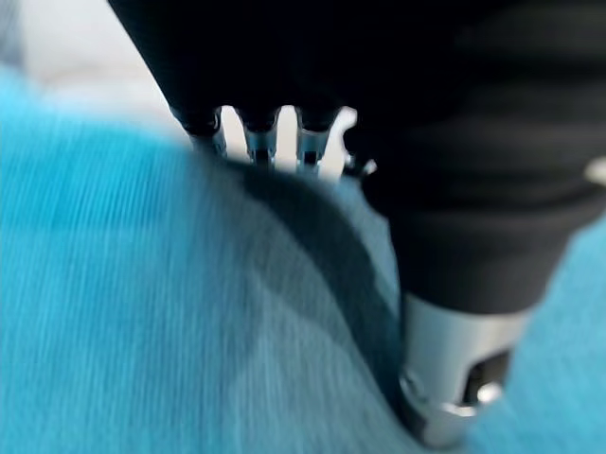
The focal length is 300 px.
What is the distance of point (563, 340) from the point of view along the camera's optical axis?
11.0 cm

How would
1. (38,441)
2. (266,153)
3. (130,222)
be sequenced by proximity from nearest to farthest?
1. (38,441)
2. (130,222)
3. (266,153)

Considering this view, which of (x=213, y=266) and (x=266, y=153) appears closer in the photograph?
(x=213, y=266)

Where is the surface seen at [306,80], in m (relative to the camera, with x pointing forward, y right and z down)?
(0.071, -0.001, -0.039)

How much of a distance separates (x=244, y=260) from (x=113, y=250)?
0.155ft

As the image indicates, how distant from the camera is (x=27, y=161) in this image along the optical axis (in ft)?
0.38

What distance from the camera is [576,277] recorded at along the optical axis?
0.12m

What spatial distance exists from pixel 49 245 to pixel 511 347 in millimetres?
146

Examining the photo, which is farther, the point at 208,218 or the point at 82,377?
the point at 208,218

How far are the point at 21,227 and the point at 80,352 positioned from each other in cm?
5.3

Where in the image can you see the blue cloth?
(143, 283)

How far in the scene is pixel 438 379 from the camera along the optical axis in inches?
2.95

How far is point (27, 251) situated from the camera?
0.341 feet

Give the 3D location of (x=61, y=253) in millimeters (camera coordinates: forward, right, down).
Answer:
(106, -88, 3)

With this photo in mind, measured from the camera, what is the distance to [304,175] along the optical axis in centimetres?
13.2

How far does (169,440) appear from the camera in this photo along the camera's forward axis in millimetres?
85

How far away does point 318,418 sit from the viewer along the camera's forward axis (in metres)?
0.09

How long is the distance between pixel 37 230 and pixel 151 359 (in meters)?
0.07
